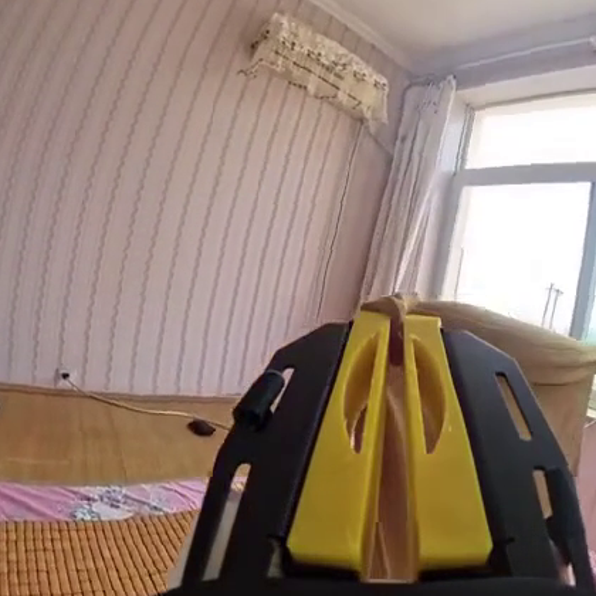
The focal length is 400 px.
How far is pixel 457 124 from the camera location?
2.653 meters

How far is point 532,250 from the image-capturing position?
2.213 metres

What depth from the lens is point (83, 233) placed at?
1910mm

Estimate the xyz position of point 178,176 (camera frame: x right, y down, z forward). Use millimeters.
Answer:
(-665, -641, 2106)

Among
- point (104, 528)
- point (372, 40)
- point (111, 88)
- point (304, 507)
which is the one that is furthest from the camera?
point (372, 40)

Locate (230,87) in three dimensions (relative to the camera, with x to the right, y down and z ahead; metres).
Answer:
(-0.433, -1.186, 2.139)

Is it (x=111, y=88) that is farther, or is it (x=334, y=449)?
(x=111, y=88)

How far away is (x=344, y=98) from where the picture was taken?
2381 millimetres

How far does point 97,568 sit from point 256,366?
1.767 m

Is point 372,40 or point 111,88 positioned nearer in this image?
point 111,88

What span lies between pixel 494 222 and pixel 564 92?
103.7 cm

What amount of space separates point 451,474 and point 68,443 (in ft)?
5.603

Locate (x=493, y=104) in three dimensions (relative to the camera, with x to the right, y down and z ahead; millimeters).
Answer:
(1385, -1481, 2543)

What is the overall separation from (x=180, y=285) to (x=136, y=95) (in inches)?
40.75

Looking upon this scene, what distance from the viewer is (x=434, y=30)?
2294mm

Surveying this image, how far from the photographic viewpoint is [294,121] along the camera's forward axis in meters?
2.375

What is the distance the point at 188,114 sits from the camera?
6.757ft

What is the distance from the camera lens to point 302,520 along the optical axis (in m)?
0.066

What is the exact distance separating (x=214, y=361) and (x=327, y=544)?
2.408 metres

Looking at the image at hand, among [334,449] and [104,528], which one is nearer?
[334,449]

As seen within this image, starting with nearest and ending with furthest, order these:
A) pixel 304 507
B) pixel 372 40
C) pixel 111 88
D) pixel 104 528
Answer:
pixel 304 507 → pixel 104 528 → pixel 111 88 → pixel 372 40

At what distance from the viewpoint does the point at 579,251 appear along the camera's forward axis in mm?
1926

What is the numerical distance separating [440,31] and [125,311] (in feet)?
8.678
